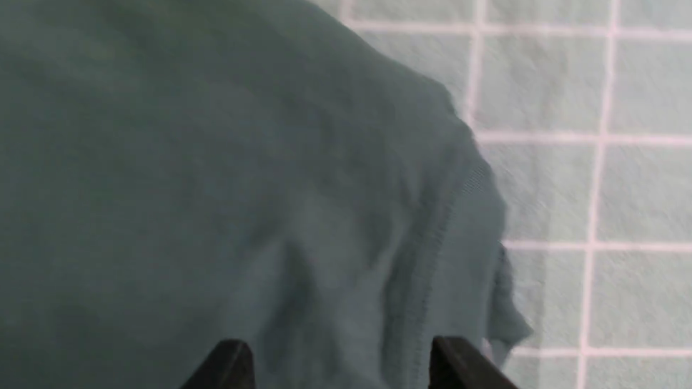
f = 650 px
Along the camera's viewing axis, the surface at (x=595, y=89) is 23 centimetres out.
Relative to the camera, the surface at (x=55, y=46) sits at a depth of 21 centimetres.
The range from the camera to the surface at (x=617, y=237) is 23 centimetres.
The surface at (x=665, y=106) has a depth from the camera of 24 centimetres.
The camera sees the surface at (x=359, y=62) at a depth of 22 centimetres.
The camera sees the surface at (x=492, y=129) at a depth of 23 centimetres.
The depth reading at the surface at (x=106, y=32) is 21 centimetres.
